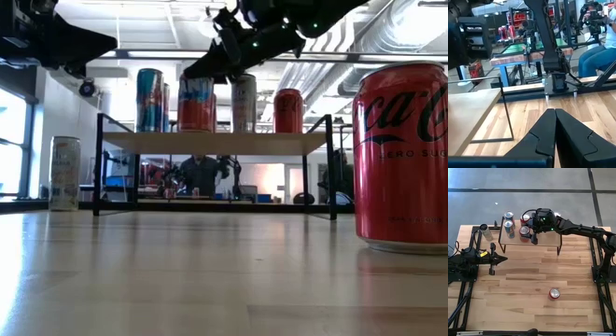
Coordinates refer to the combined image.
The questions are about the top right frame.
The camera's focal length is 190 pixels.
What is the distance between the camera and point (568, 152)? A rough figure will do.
Approximately 7 centimetres.
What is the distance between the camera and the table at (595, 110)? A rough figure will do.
Approximately 58 centimetres.
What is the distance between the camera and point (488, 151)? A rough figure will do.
Approximately 48 centimetres.
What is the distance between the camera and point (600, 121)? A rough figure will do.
Approximately 52 centimetres.
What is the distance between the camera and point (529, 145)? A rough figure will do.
Approximately 6 centimetres.
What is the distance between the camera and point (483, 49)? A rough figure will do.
Approximately 25 centimetres.
